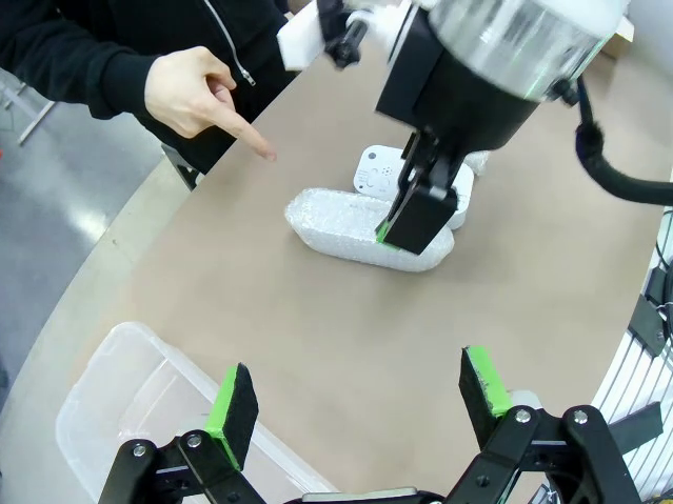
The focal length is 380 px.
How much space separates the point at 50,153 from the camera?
6.174 ft

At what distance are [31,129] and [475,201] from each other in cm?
293.9

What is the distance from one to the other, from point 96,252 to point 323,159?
154.6 centimetres

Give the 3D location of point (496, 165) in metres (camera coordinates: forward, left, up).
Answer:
(0.468, -0.213, 0.115)

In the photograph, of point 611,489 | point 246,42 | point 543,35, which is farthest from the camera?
point 246,42

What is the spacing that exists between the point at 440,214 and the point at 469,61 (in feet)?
0.30

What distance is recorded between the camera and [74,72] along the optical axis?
356 mm

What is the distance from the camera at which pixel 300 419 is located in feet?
1.32

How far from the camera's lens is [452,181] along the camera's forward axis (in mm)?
217

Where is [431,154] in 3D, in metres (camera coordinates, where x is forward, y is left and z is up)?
(0.220, -0.057, 0.059)

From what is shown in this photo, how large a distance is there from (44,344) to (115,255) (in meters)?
0.63

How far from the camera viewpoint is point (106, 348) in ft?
1.15

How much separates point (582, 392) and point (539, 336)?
92mm

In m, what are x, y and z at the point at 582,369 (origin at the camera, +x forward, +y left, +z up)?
(0.369, -0.291, -0.138)

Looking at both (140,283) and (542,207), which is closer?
(542,207)

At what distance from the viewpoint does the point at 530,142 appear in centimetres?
47.2

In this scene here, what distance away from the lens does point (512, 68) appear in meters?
0.15

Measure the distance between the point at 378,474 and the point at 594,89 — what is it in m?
0.65

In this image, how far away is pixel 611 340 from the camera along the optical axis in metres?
0.37

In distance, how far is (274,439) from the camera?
386 millimetres

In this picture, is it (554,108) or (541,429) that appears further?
(554,108)

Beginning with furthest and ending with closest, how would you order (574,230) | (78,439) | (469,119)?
(574,230)
(78,439)
(469,119)

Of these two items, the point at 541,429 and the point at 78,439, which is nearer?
the point at 541,429
